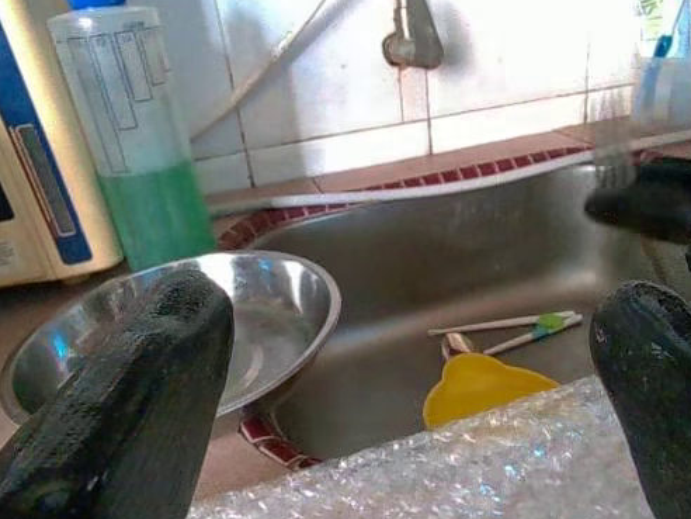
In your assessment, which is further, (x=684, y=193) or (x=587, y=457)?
(x=684, y=193)

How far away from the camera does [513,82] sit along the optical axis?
0.599 meters

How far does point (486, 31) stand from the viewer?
22.45 inches

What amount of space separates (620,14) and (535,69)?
0.372ft

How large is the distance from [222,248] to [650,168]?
302mm

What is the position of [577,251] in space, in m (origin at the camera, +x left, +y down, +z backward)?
(-0.239, -0.008, -0.567)

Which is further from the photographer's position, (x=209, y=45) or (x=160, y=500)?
(x=209, y=45)

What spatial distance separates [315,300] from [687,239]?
182 millimetres

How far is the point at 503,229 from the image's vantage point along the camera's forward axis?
0.548m

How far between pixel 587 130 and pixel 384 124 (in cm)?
23.1

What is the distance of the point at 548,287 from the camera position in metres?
0.573

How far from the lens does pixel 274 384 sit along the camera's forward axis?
0.779 feet

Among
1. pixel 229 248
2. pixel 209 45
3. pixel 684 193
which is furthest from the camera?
pixel 209 45

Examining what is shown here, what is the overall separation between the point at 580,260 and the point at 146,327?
0.559 m

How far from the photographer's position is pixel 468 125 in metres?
0.602

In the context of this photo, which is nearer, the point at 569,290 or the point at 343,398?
the point at 343,398

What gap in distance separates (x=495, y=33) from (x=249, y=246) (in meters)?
0.338

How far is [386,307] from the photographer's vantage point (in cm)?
54.2

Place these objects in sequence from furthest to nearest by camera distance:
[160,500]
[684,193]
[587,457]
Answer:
[684,193] → [587,457] → [160,500]

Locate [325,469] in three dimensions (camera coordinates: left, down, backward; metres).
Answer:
(0.007, 0.076, -0.201)

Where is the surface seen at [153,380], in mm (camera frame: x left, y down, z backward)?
(24, 15, -71)

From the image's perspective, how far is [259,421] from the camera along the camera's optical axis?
0.852 feet

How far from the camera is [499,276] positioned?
0.567m
